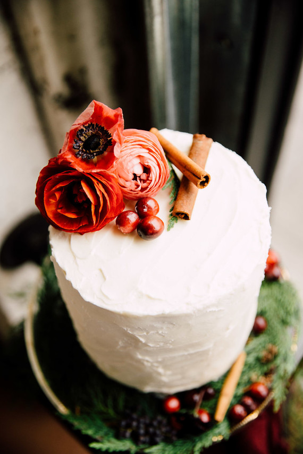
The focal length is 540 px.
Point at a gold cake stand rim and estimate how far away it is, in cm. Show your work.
Pixel: (54, 396)
Opposite edges: (26, 343), (245, 424)
Span in pixels = √((245 - 26)² + (424 - 343)²) = 233 px
Real span ≈ 20.8 cm
Depth = focal length × real span / span in pixels = 540 × 20.8 / 233 = 48.2 cm
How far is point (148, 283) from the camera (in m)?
0.350
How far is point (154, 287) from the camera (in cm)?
34.9
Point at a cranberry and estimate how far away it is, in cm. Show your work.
Pixel: (150, 228)
Opposite edges: (137, 232), (163, 222)
Span in pixels = √((163 - 137)² + (232 - 222)²) = 28 px
Real span ≈ 1.8 cm
Depth = focal length × real span / span in pixels = 540 × 1.8 / 28 = 34.7 cm
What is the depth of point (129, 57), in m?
0.613
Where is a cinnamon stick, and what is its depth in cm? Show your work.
Pixel: (187, 185)
Opposite edges: (181, 217), (203, 134)
Span in pixels = √((203 - 181)² + (217 - 134)²) = 86 px
Real span ≈ 6.1 cm
Depth = focal length × real span / span in pixels = 540 × 6.1 / 86 = 38.3 cm
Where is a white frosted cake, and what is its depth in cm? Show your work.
Pixel: (171, 283)
Opposite edges: (99, 366), (260, 183)
Span in pixels = √((260 - 99)² + (366 - 183)²) = 244 px
Real span ≈ 16.4 cm
Depth = focal length × real span / span in pixels = 540 × 16.4 / 244 = 36.3 cm
